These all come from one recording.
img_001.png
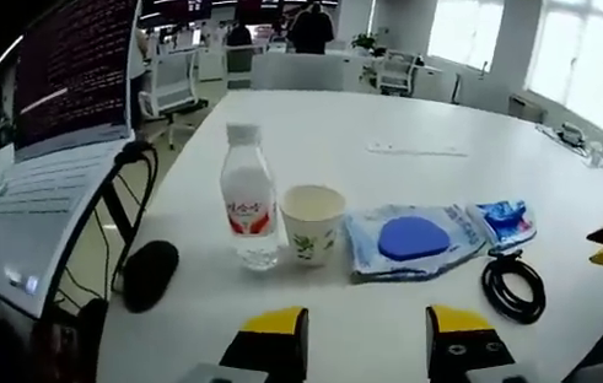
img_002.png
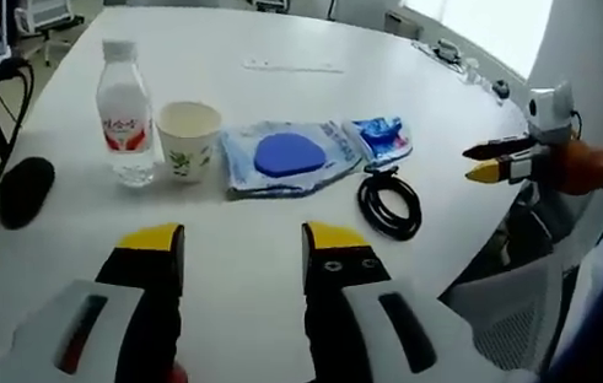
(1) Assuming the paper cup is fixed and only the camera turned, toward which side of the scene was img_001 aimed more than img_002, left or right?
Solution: left
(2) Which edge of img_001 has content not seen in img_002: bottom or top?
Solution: top
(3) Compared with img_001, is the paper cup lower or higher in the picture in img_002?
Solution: higher
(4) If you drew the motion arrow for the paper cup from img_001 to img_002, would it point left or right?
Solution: left
